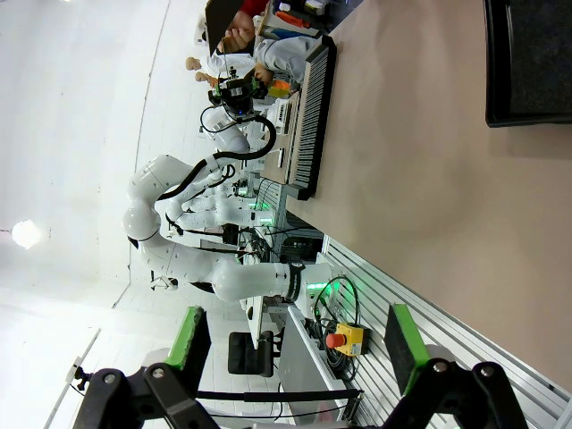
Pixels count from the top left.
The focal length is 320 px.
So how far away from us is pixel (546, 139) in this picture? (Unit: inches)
8.7 inches
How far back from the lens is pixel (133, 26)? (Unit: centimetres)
392.6 centimetres
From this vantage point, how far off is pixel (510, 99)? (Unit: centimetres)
25.4 centimetres
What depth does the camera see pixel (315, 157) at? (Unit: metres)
0.867 metres
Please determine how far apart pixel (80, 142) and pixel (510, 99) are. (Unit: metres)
5.362 metres
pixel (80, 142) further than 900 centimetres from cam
nope
